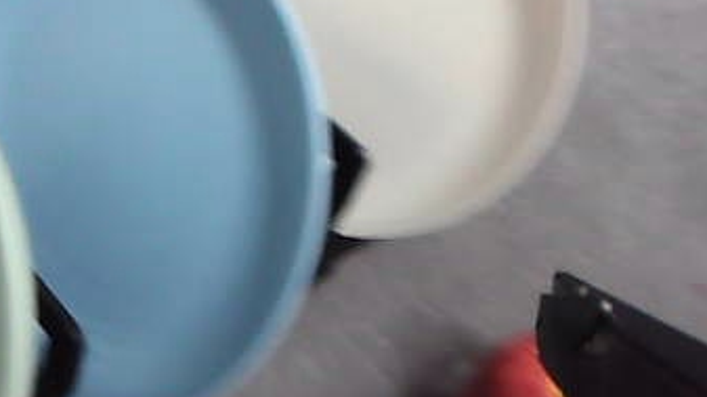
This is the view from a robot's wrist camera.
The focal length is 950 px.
### How far must the fingertips go to be at the light blue plate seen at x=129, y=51?
9.9 inches

